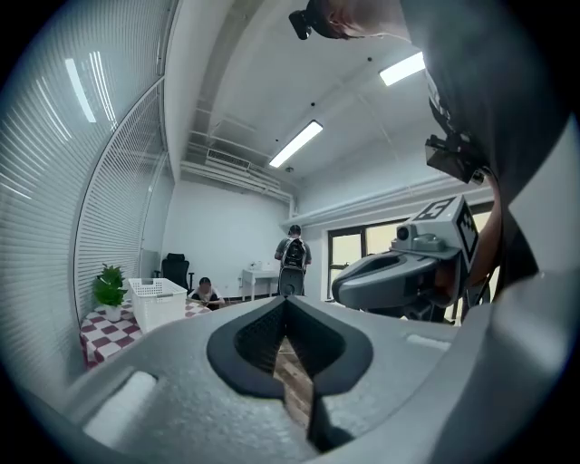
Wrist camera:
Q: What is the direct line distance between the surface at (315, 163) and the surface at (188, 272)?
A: 12.4 ft
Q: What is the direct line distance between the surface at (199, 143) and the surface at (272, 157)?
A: 5.5 ft
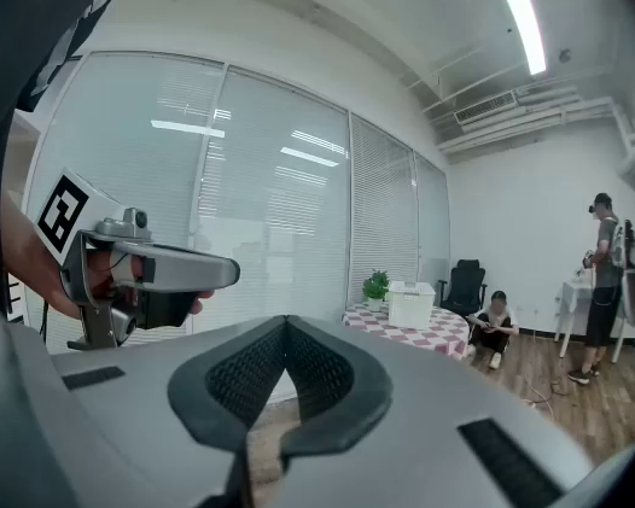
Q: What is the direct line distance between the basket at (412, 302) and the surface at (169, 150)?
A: 5.2 ft
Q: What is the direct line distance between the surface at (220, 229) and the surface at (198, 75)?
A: 3.5 ft
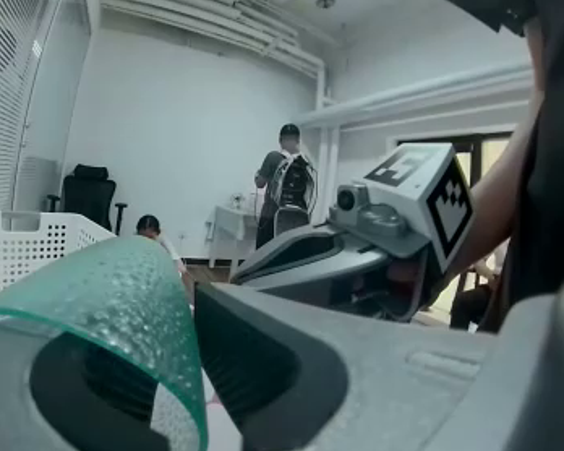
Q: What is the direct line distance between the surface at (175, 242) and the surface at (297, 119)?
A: 7.4 ft
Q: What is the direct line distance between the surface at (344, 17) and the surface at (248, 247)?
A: 10.6 ft
